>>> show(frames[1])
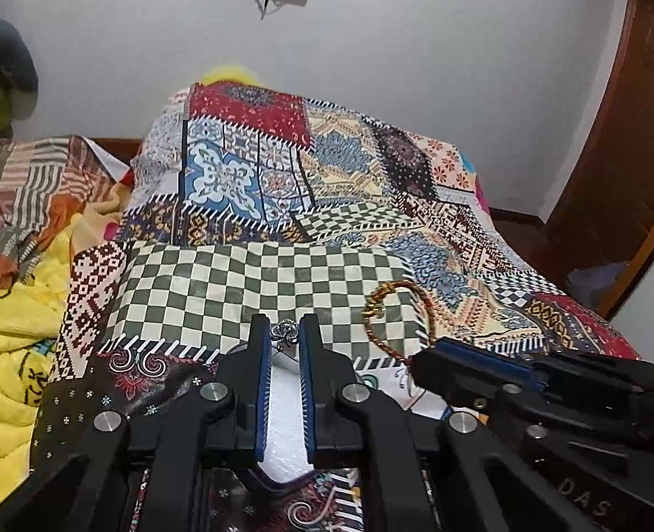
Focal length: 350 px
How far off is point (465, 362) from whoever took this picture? 13 cm
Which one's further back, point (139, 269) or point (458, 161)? point (458, 161)
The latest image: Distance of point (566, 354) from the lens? 14 cm
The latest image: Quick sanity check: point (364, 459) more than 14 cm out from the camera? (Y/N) N
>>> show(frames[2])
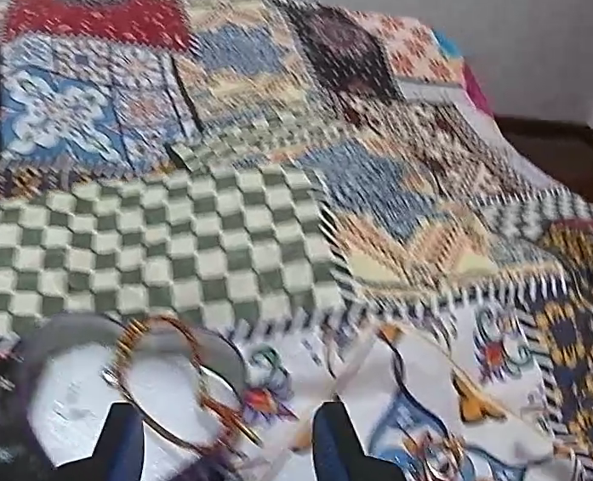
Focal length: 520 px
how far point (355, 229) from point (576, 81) 216 cm
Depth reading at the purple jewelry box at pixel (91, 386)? 20 cm
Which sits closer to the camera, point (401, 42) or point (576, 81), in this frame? point (401, 42)
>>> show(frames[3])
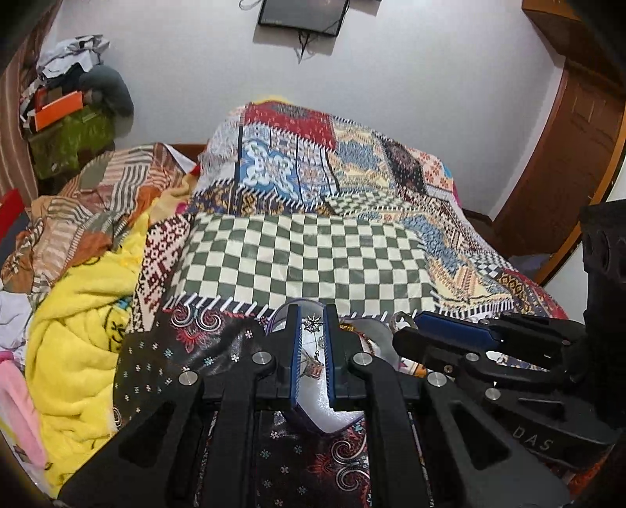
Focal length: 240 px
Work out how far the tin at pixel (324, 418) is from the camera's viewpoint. 12 cm
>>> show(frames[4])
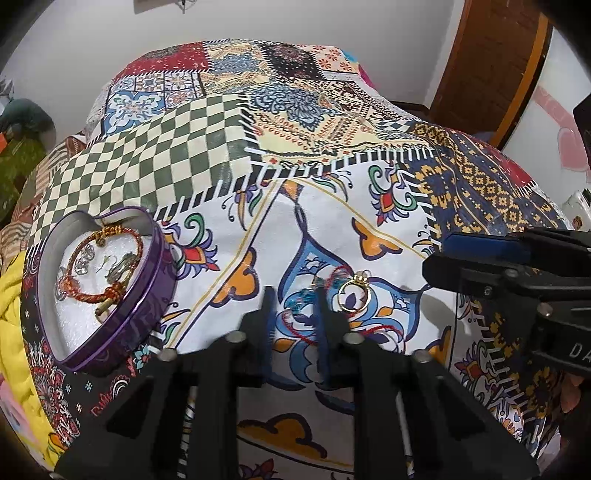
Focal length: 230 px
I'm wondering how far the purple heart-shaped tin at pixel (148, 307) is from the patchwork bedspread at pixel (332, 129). 19 cm
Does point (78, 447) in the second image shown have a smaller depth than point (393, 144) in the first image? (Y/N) Y
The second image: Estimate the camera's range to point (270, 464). 21 cm
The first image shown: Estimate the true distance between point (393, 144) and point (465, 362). 66 cm
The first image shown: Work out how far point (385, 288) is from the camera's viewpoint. 30 cm
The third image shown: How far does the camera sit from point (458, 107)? 117 cm
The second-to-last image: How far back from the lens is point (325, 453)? 12 cm
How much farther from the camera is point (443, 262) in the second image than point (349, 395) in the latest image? 23 cm
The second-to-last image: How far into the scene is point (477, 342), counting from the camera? 11 cm
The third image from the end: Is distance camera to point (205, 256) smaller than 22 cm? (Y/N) N
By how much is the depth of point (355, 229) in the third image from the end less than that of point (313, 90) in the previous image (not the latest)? 77 cm
